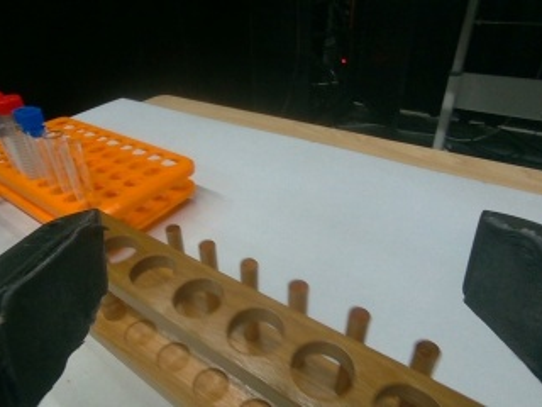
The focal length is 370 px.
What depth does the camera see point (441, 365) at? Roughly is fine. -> Roughly 0.23 metres.
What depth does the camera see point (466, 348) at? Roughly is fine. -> Roughly 0.24 metres.
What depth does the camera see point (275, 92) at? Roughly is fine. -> Roughly 1.64 metres.
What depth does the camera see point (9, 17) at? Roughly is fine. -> Roughly 0.97 metres.
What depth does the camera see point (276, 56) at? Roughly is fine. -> Roughly 1.55 metres.
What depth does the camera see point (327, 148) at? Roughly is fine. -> Roughly 0.47 metres.
